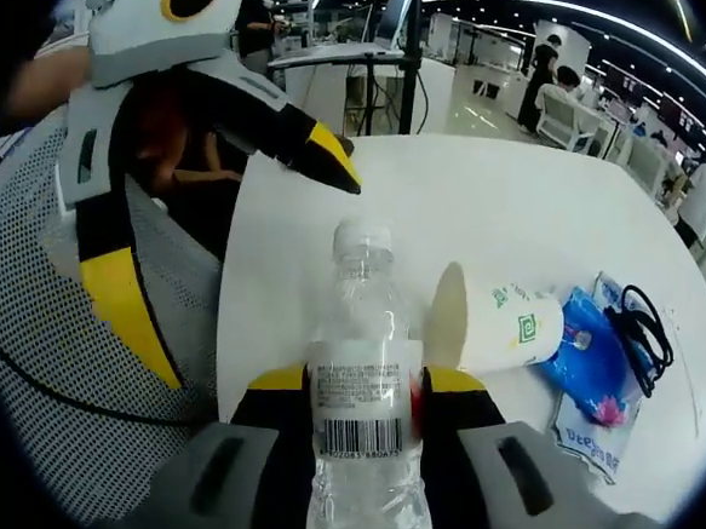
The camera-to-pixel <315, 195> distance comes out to 0.285 metres.
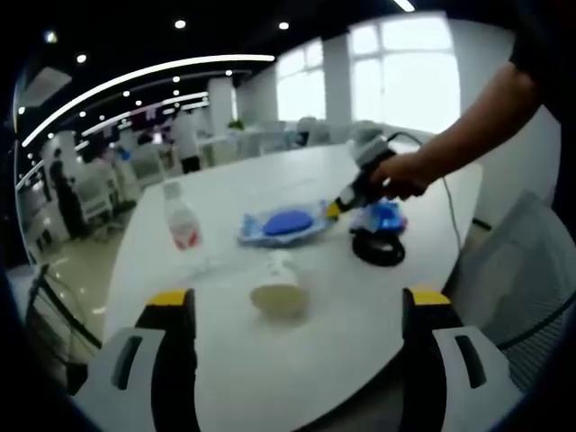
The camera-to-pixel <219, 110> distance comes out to 4.609 metres.
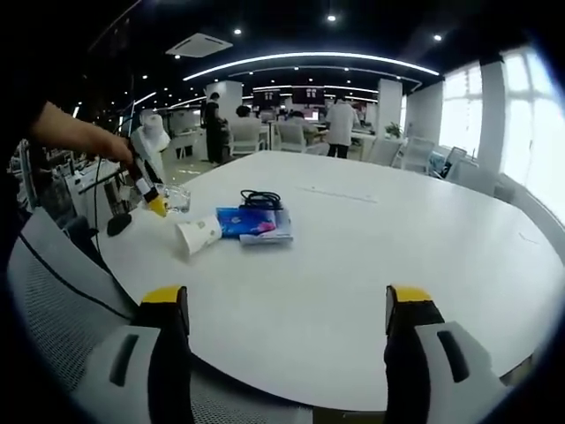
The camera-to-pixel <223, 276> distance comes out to 0.292 metres.
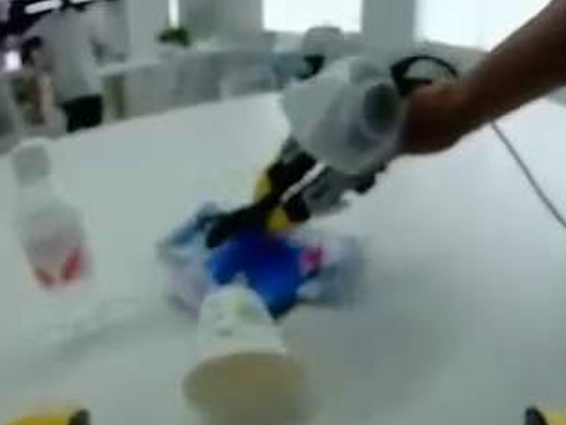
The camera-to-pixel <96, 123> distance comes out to 2.595 metres.
